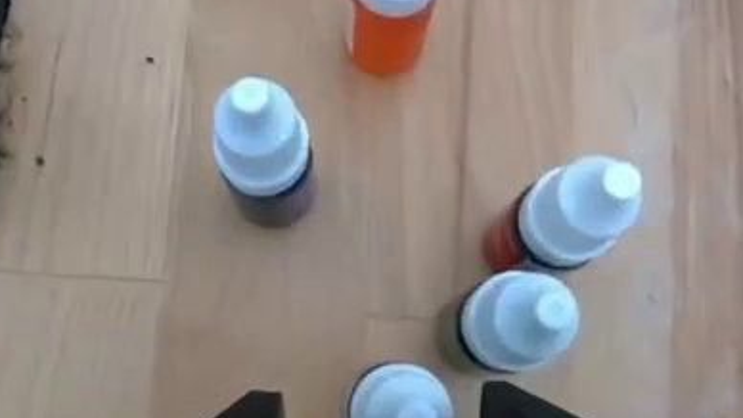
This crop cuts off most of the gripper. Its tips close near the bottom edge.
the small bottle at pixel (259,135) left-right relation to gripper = left
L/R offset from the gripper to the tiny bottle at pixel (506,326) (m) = right: 0.020
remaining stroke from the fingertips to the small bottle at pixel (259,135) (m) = 0.010
